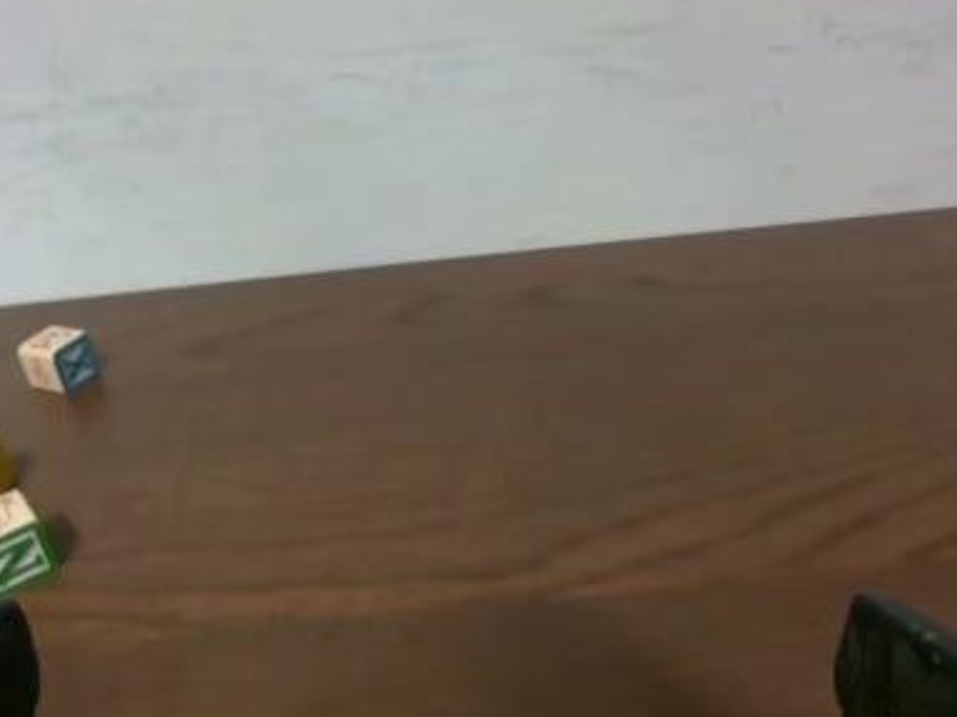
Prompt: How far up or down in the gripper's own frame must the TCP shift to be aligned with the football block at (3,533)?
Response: The gripper should go 0.132 m down.

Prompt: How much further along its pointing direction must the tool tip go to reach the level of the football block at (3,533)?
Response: About 0.207 m along the axis.

